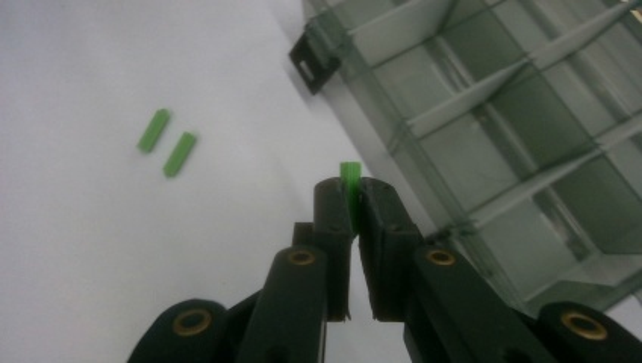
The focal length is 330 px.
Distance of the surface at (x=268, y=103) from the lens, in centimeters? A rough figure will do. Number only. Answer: 18
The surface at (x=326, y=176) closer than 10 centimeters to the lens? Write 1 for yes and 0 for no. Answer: 0
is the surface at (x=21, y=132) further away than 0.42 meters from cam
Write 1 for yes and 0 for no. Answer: 0
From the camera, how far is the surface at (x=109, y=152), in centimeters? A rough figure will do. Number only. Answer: 18
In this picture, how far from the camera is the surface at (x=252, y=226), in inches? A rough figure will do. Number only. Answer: 7
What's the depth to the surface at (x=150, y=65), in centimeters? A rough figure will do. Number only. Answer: 19
